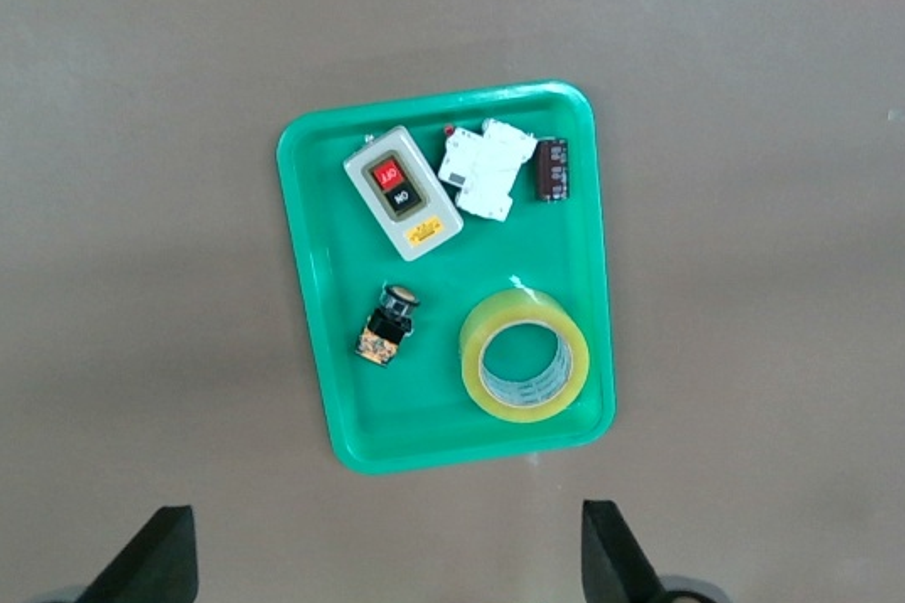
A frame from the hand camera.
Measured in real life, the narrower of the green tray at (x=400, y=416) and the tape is the tape.
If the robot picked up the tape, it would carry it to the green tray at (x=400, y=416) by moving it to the left in the frame.
